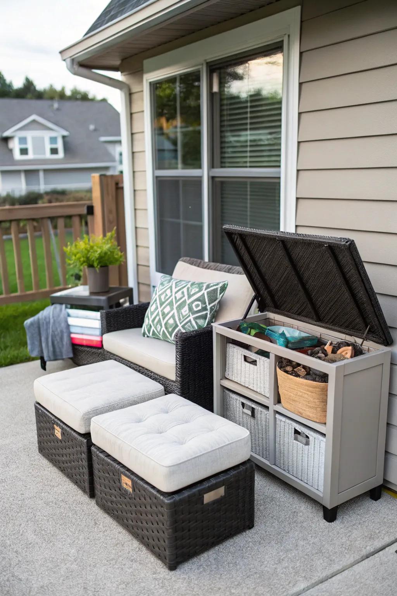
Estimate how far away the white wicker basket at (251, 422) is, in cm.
277.0
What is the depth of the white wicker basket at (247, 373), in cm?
276.0
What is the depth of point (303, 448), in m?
2.47
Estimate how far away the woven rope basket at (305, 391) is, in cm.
235.5
